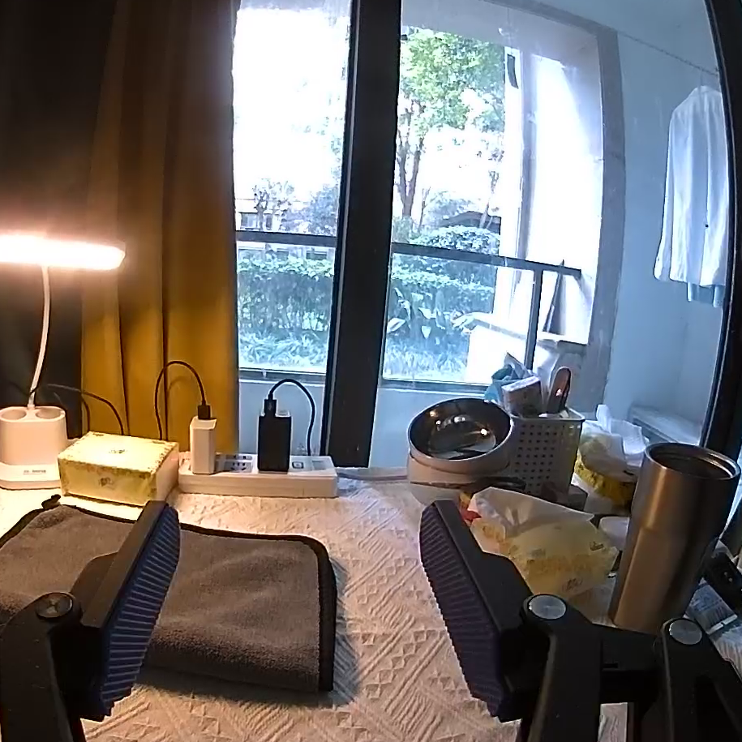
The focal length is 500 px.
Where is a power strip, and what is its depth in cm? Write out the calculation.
Location: (313, 477)
Endpoints: (178, 473), (336, 477)
Span in the image = √((336 − 178)² + (477 − 473)²) = 158 px
True span ≈ 18.6 cm
Distance from the camera = focal length × true span ÷ span in the image = 500 × 18.6 ÷ 158 = 58.9 cm
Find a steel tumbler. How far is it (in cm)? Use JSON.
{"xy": [687, 484], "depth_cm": 27.3}
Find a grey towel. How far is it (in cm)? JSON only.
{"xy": [250, 605], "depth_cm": 35.6}
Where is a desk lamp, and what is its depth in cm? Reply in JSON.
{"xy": [29, 433], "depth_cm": 54.6}
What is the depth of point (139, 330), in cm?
61.3
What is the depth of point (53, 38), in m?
0.503
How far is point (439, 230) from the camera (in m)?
2.141
